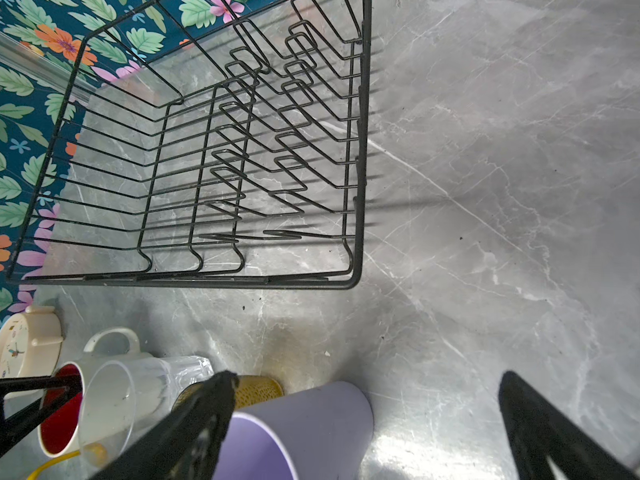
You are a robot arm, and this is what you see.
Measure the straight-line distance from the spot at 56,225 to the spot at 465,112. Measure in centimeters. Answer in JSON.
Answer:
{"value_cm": 78.5}
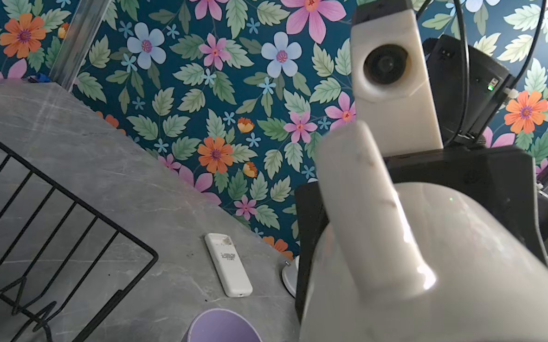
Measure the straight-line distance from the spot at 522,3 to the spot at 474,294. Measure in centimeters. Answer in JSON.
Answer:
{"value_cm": 77.1}
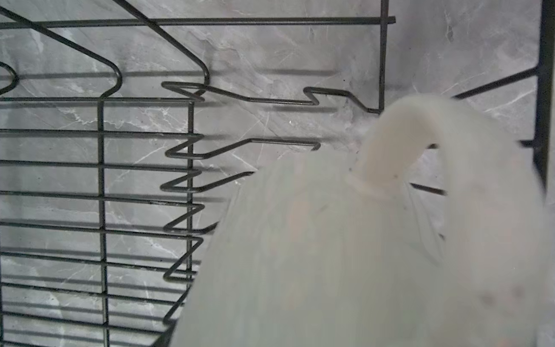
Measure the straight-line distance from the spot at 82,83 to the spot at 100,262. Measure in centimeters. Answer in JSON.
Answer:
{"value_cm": 14.8}
